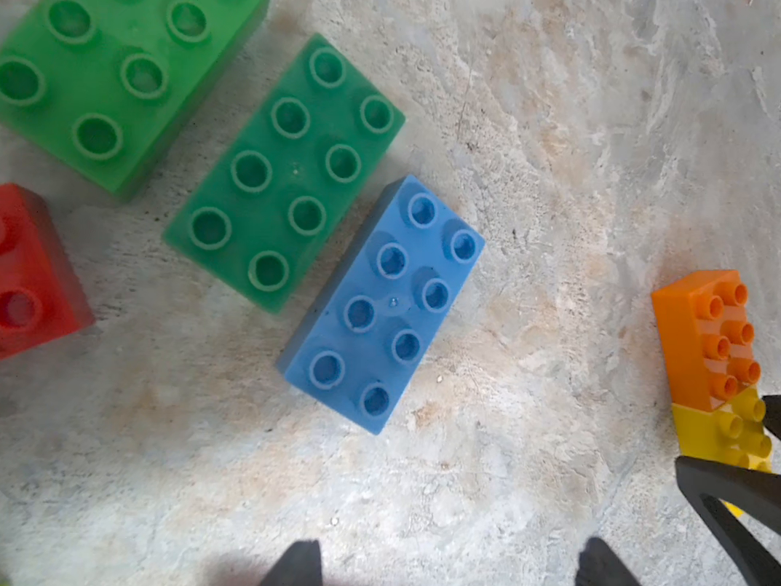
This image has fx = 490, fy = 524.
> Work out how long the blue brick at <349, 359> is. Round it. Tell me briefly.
6 centimetres end to end.
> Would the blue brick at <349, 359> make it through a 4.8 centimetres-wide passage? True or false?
true
